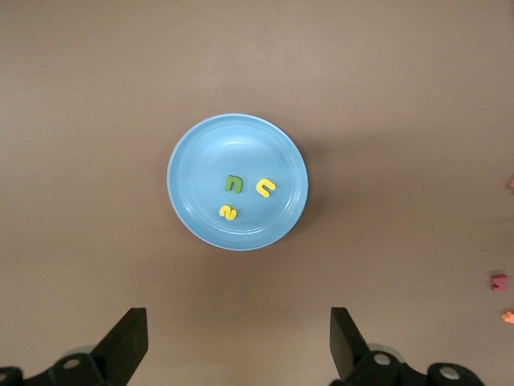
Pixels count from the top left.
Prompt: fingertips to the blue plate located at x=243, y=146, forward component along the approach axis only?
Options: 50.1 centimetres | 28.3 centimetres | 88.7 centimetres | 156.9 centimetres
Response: 28.3 centimetres

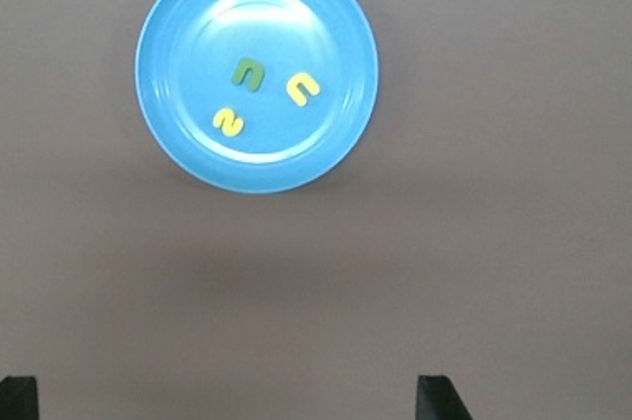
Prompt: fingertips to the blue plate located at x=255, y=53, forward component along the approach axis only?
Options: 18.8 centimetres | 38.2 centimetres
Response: 38.2 centimetres

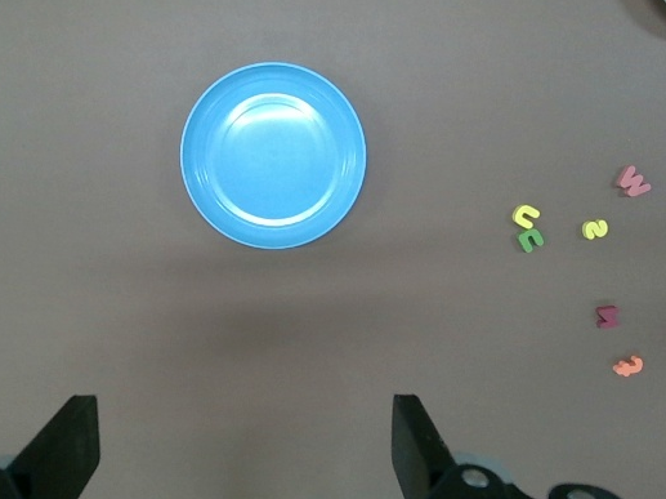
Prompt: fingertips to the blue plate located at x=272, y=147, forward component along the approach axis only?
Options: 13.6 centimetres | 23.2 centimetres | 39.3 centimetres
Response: 39.3 centimetres

